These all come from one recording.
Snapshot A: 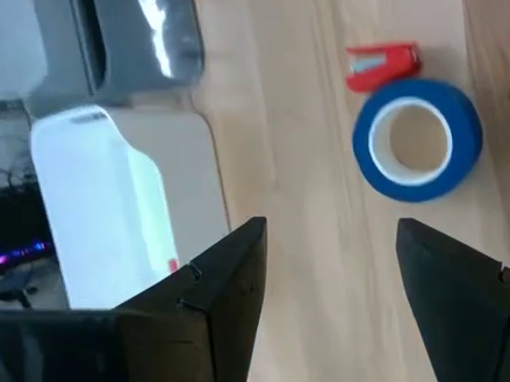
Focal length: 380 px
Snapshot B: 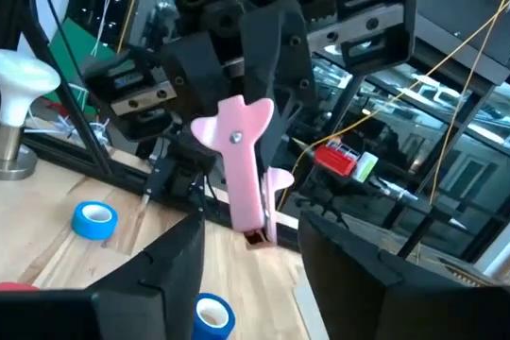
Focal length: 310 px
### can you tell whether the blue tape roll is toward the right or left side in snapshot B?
left

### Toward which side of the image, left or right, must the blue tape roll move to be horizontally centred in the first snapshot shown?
left

